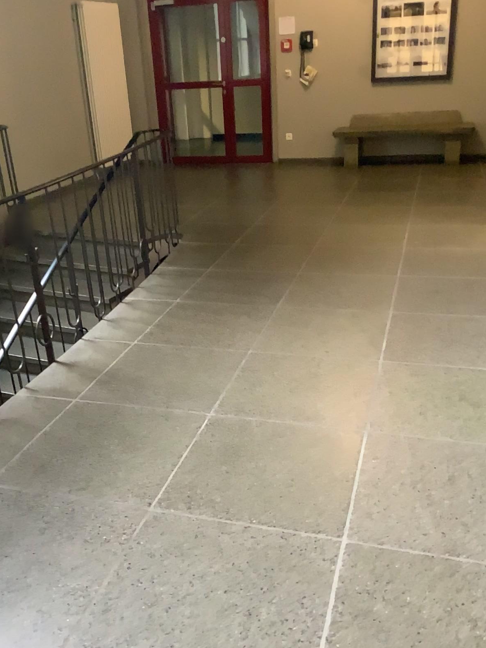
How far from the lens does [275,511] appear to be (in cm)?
229

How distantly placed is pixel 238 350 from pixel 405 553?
1.67 m

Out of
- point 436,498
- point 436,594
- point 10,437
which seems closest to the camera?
point 436,594

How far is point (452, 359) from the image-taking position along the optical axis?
3.32 meters

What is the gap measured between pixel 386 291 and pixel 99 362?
1.90 metres

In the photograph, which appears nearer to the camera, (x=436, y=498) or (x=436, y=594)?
(x=436, y=594)

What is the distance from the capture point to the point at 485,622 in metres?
1.81

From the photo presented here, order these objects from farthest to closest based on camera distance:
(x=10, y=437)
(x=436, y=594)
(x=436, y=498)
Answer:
(x=10, y=437)
(x=436, y=498)
(x=436, y=594)

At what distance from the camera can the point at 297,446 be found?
266 centimetres

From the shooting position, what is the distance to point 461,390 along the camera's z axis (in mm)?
3022

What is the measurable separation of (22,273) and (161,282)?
1608mm

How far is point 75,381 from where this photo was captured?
3280 millimetres

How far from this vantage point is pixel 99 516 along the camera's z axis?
2.30 m

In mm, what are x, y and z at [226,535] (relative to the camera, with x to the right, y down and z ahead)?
(-56, 709, 2188)

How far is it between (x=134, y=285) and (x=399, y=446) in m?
2.58

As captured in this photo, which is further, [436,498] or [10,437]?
[10,437]

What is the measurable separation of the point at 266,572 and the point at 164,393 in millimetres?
1274

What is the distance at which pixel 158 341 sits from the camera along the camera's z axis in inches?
146

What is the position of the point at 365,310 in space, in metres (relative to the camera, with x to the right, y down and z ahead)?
(0.74, -0.08, 3.96)

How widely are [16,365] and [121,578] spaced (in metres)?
1.65

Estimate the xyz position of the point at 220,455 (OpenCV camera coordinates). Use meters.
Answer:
(-0.09, 0.53, 2.64)

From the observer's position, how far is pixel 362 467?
2.51m
